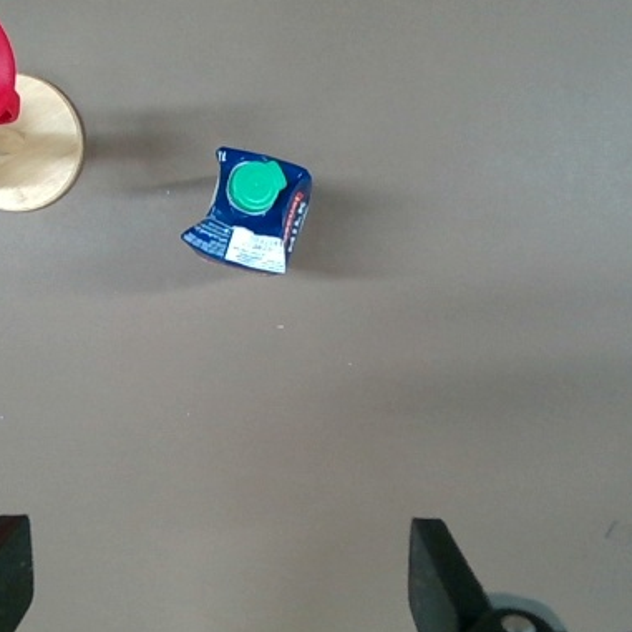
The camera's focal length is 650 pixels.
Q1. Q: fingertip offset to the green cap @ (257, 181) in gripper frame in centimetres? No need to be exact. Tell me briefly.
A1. 1 centimetre to the right, 12 centimetres up and 25 centimetres forward from the fingertips.

